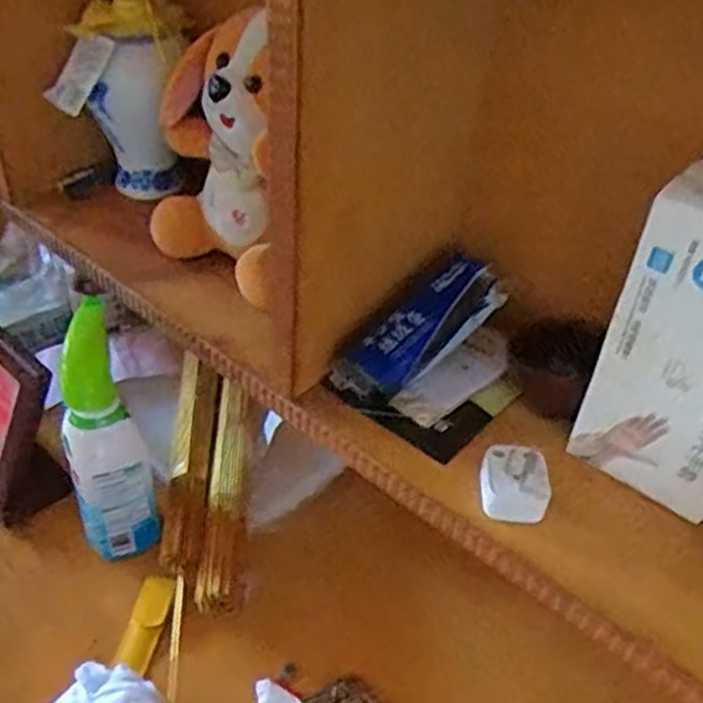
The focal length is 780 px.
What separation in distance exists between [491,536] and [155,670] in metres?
0.32

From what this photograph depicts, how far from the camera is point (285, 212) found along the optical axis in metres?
0.45

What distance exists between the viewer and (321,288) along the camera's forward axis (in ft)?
1.68

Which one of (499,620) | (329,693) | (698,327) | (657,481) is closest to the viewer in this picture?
(698,327)

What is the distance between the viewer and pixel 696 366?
43.3cm

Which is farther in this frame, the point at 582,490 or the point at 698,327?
the point at 582,490

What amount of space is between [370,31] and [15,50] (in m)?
0.48

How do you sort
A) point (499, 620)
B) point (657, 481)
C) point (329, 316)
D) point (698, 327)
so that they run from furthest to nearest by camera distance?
point (499, 620) → point (329, 316) → point (657, 481) → point (698, 327)

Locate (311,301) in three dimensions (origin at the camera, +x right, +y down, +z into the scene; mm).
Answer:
(-26, -32, 509)

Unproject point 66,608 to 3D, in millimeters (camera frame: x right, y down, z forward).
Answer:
(-242, 218, 639)

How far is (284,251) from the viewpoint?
0.47 meters

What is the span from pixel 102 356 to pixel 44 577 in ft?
0.74

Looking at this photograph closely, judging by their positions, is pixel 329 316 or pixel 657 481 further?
pixel 329 316

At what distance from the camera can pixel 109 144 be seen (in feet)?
2.33

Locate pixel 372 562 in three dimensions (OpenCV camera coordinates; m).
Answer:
(0.020, 0.197, 0.720)

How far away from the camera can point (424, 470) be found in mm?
506

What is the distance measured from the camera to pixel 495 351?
0.57 meters

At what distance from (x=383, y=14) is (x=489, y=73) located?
4.32 inches

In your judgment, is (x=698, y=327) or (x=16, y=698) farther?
(x=16, y=698)

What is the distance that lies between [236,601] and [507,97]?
1.414 feet

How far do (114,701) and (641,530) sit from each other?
0.37m

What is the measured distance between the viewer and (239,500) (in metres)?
0.65

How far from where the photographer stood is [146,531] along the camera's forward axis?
2.216 ft
